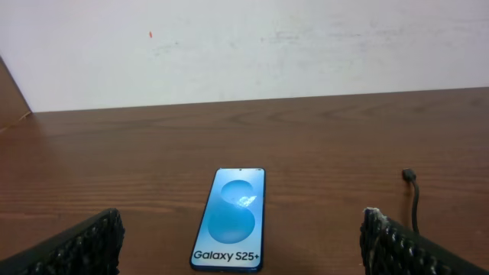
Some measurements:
With the gripper as reference, the phone near (x=229, y=219) sits to the left.
The phone near (x=229, y=219) is at a depth of 29.9 cm.
Distance from the fingertips to the charger near (x=408, y=176): 34.0 cm.
